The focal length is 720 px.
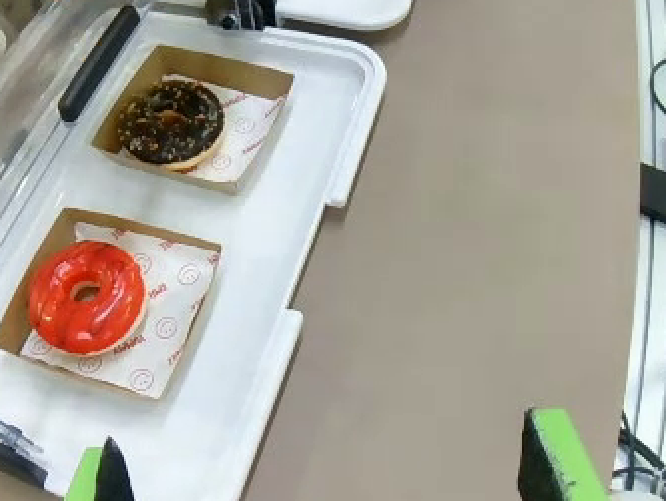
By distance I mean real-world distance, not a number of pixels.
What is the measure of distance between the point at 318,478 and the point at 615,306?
10.57 inches

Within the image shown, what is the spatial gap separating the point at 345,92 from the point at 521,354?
0.911ft

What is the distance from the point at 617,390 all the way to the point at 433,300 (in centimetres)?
15.9

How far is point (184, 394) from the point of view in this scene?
500mm

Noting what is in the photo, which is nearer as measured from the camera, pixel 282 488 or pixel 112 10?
pixel 112 10

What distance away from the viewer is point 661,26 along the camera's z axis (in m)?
0.92

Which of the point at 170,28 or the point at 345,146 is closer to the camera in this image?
the point at 345,146

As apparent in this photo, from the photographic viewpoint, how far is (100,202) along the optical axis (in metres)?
0.58

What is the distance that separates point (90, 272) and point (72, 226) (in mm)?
59

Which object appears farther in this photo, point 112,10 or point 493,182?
point 493,182

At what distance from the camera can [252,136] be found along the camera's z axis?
2.014 feet

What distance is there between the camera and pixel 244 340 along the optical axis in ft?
1.71

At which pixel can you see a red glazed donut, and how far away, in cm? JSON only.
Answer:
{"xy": [86, 296], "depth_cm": 51.8}

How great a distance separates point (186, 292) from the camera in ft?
1.75

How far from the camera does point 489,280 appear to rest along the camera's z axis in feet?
1.84

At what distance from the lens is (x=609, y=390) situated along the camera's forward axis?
515 millimetres

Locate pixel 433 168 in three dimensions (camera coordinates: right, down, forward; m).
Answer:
(0.087, -0.070, 0.616)

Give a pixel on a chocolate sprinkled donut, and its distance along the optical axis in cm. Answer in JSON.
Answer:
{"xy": [172, 120], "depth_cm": 60.3}

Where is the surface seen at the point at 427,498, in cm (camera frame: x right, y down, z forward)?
(6.7, 16.9, 47.6)
